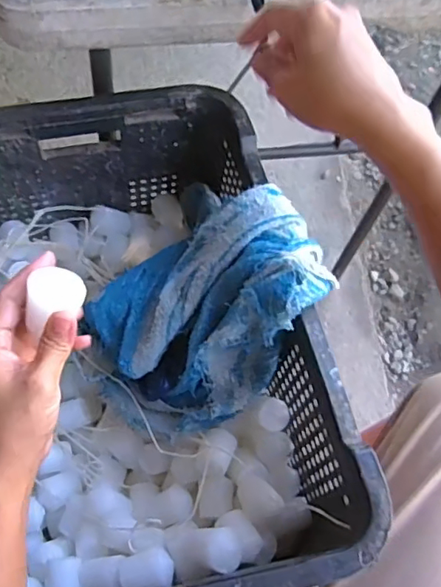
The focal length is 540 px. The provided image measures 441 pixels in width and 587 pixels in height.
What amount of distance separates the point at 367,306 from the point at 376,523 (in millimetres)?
841

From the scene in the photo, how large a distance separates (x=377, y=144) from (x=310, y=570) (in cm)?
30.1

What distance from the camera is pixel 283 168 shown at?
1.338 m

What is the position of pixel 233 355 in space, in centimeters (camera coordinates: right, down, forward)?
(1.1, 6.8, 55.8)

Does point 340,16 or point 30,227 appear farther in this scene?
point 30,227

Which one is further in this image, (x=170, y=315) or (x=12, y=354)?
(x=170, y=315)

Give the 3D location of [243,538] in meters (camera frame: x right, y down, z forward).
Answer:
(0.020, 0.239, 0.503)

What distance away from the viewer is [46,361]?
0.354 m

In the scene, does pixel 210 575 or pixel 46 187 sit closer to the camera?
pixel 210 575

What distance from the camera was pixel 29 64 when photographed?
1424 mm

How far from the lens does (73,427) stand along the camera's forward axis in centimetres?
62.3

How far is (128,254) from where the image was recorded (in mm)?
703

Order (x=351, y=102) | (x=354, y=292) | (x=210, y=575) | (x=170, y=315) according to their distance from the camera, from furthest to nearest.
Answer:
(x=354, y=292) → (x=170, y=315) → (x=210, y=575) → (x=351, y=102)

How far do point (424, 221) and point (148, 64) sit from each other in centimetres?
133.5

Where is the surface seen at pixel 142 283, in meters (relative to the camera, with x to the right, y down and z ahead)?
(-0.092, -0.007, 0.620)

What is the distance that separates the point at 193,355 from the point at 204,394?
0.163 feet

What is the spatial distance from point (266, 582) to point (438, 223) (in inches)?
10.89

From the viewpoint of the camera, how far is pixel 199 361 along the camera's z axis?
54.9 cm

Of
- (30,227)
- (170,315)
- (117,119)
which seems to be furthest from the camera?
(30,227)

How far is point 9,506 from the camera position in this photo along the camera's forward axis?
1.109 feet

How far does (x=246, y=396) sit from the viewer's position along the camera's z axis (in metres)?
0.562

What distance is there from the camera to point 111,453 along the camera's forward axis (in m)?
0.622

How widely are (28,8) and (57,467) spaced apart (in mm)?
468
